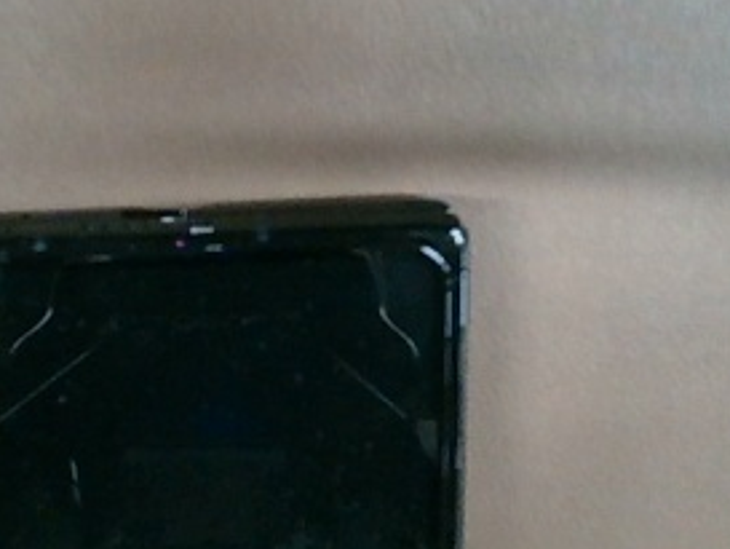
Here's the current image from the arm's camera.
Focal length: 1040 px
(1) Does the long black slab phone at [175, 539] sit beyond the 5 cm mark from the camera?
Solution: yes
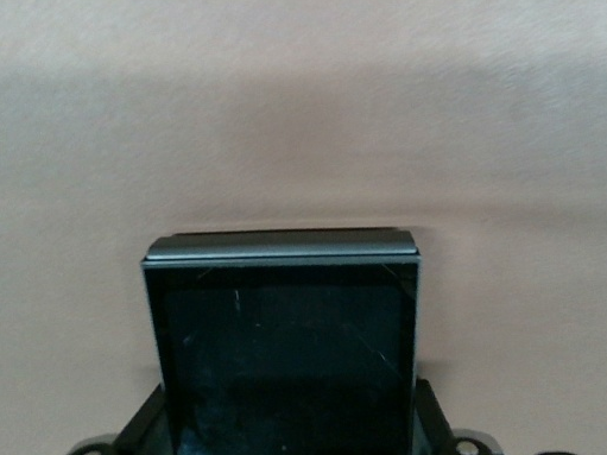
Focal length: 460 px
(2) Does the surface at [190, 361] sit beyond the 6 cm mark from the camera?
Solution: yes
